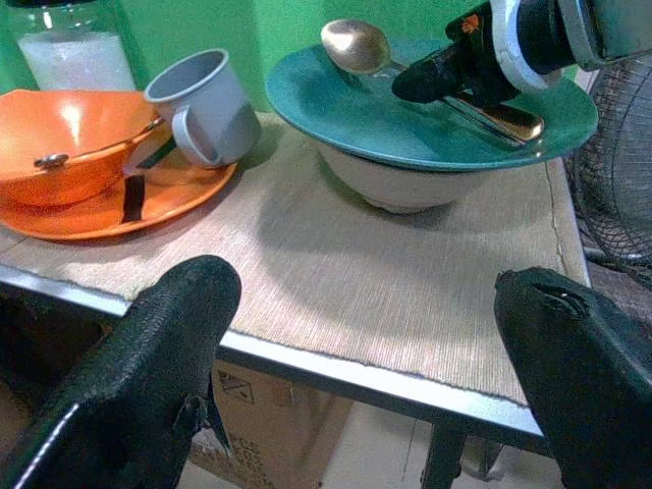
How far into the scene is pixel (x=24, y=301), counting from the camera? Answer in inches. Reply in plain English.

The range from the camera to pixel (x=24, y=301) is 10.7 inches.

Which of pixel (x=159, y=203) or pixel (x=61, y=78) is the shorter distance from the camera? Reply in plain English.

Looking at pixel (x=159, y=203) and pixel (x=61, y=78), what sits nearer the lens is pixel (x=159, y=203).

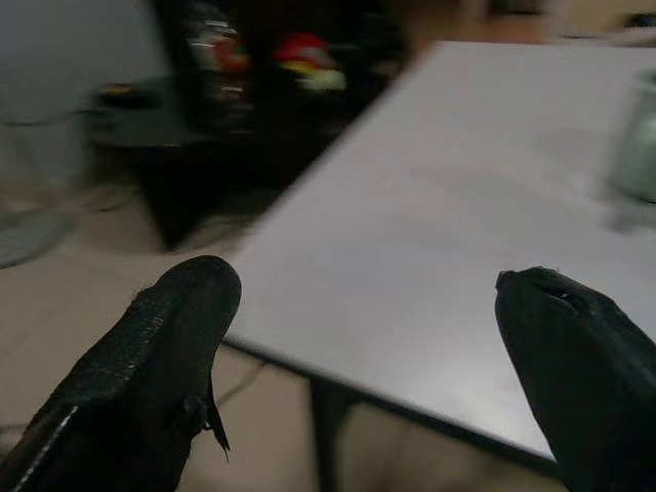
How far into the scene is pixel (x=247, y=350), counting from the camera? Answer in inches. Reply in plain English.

The range from the camera to pixel (x=247, y=350) is 10.6 inches.

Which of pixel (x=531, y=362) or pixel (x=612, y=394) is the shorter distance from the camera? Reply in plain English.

Looking at pixel (x=531, y=362) and pixel (x=612, y=394), what sits nearer the lens is pixel (x=612, y=394).

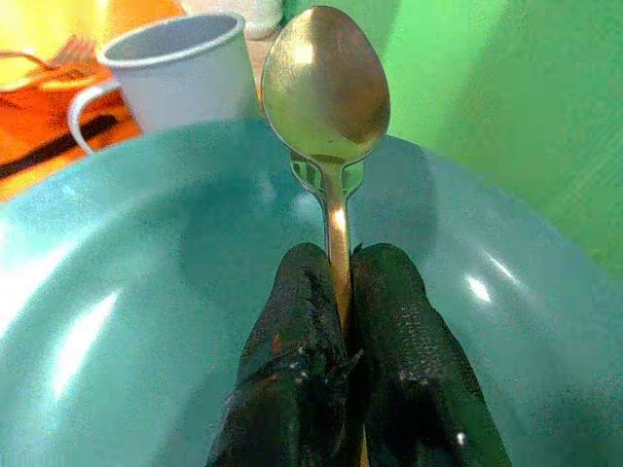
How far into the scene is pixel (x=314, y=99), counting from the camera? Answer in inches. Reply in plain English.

The range from the camera to pixel (x=314, y=99) is 4.7 inches.

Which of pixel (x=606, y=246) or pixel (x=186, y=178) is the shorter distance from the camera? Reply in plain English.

Looking at pixel (x=606, y=246) and pixel (x=186, y=178), what sits nearer the lens is pixel (x=606, y=246).

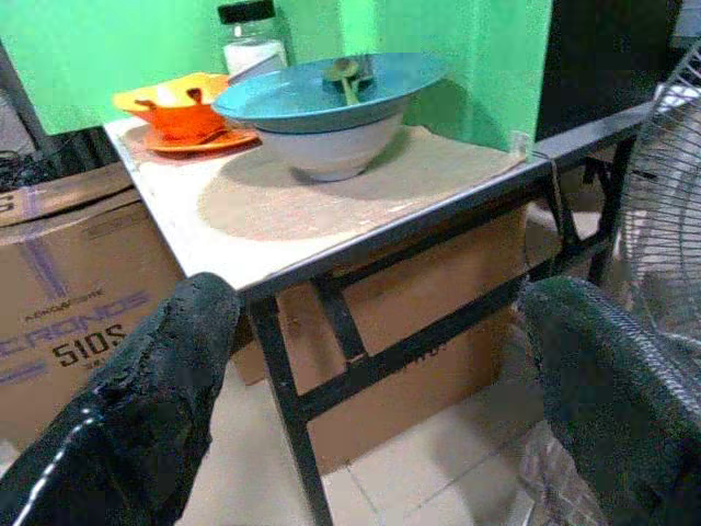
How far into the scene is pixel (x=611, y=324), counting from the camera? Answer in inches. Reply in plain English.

The range from the camera to pixel (x=611, y=324) is 2.9 inches.

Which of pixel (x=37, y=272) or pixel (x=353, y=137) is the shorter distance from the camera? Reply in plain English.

Looking at pixel (x=37, y=272) and pixel (x=353, y=137), what sits nearer the lens is pixel (x=353, y=137).

